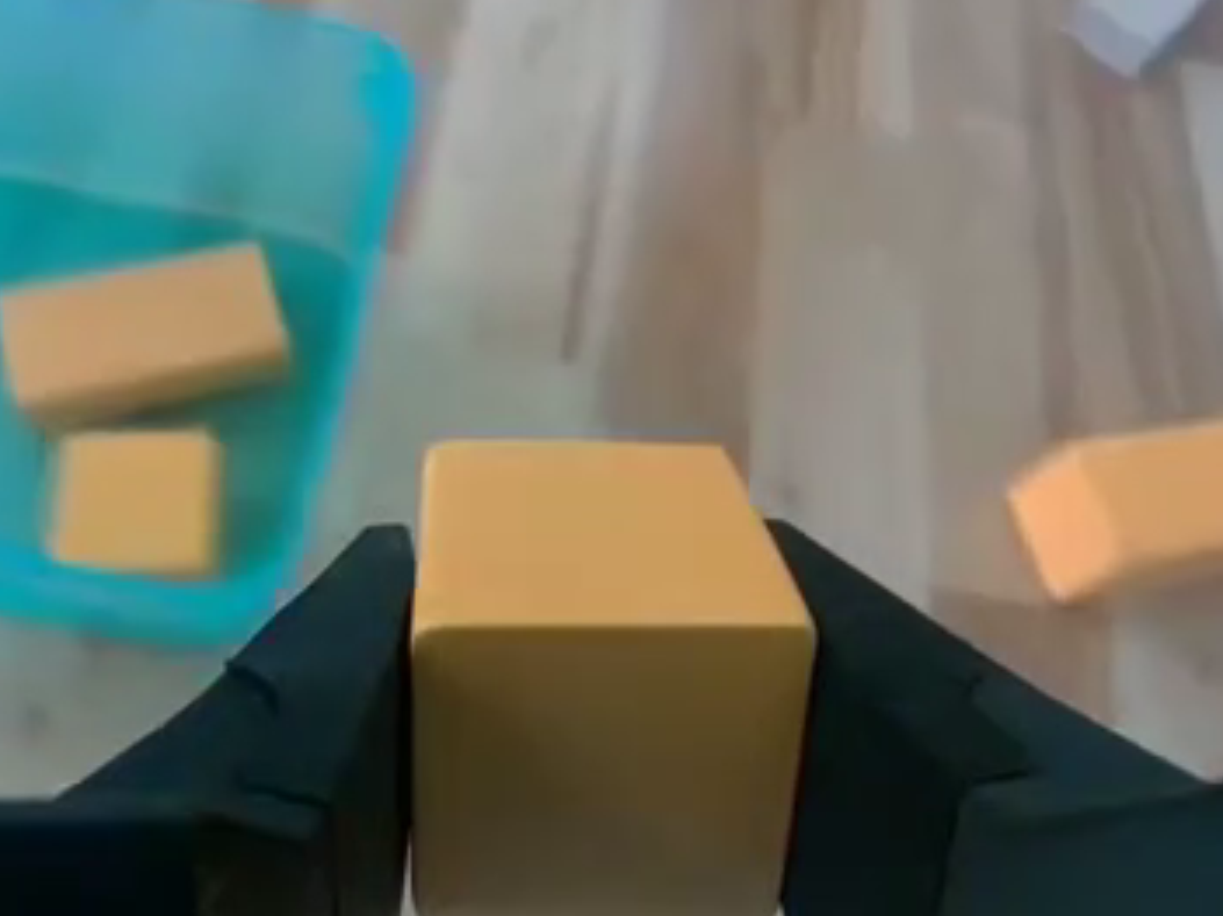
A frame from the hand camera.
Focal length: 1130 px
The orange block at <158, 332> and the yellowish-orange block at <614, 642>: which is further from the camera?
The orange block.
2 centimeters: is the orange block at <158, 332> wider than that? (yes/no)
Yes.
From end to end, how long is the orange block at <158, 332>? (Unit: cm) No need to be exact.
6 centimeters.
